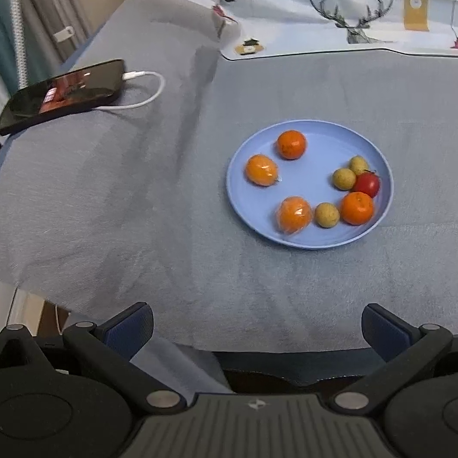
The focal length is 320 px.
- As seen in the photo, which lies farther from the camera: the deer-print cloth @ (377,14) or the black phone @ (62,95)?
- The deer-print cloth
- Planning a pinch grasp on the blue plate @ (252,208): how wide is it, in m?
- Around 0.198 m
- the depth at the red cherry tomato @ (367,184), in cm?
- Around 35.2 cm
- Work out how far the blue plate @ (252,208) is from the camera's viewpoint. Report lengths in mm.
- Around 369 mm
